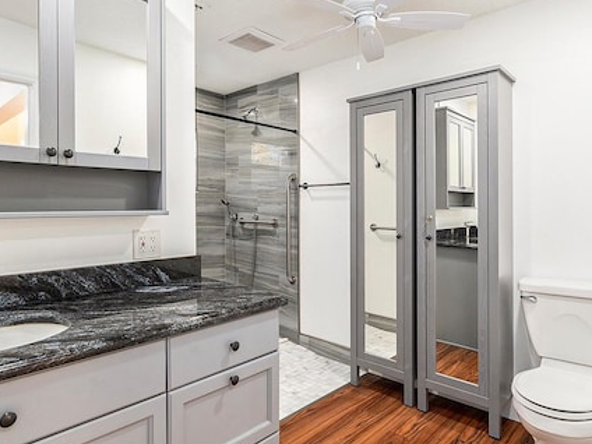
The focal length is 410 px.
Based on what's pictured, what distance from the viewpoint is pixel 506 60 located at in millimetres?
2510

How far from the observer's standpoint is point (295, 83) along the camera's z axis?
367 centimetres

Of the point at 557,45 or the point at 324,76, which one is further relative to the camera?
the point at 324,76

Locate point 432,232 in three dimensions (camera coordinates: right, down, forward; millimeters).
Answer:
(825, 59, 2535)

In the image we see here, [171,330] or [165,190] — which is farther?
[165,190]

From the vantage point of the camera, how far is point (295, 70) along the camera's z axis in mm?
3600

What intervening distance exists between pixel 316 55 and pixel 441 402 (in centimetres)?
265

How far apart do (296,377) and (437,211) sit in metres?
1.62

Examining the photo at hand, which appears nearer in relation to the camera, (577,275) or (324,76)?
(577,275)

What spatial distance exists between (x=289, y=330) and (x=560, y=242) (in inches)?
92.3

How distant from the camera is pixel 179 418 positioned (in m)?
1.31

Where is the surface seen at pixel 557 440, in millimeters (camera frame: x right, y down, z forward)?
(1084, 903, 1790)

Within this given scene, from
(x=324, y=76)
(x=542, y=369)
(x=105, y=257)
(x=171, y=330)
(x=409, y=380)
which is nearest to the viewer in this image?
(x=171, y=330)

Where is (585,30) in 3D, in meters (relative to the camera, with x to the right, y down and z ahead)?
(1.57, -1.04, 2.23)

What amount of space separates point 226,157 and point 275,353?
298cm

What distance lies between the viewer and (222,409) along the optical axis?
1.44 metres

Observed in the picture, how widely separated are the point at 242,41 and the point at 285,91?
3.00ft

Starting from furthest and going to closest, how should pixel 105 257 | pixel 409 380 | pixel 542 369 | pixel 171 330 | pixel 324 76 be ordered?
pixel 324 76 > pixel 409 380 > pixel 542 369 > pixel 105 257 > pixel 171 330

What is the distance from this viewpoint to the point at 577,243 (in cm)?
231

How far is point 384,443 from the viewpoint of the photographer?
2320mm

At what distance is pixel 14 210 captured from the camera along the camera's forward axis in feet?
4.85

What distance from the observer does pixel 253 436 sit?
1.54 m

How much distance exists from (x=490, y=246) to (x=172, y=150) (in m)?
1.77
